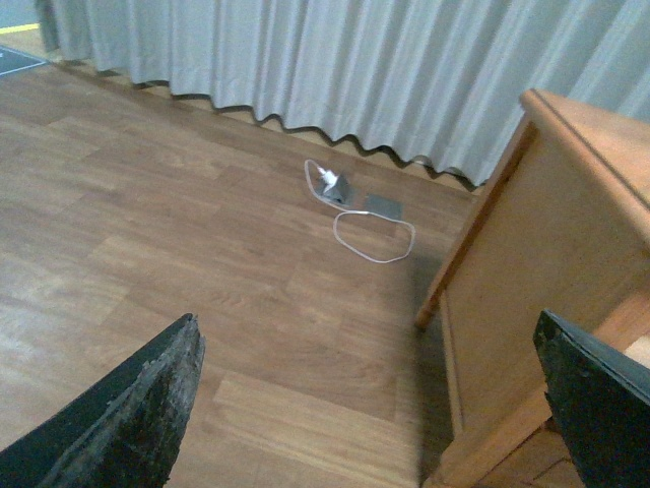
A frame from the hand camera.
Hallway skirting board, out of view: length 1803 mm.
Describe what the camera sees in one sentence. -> A wood-look floor with a white cable plugged in at a floor outlet, a long pleated curtain behind it, a wooden piece of furniture on the right, and dark gripper fingers at the lower edges.
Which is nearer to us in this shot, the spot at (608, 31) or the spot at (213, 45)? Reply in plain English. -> The spot at (608, 31) is nearer.
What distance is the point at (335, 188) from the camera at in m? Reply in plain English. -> Looks like 1.30 meters.
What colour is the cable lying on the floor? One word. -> White
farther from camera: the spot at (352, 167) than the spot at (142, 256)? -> yes
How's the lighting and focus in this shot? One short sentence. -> The lighting is soft and fairly even, but the picture is a bit soft on detail.
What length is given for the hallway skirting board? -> The hallway skirting board is given as 1803 mm long.
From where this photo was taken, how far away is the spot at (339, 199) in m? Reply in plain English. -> Somewhere near 1.30 meters.
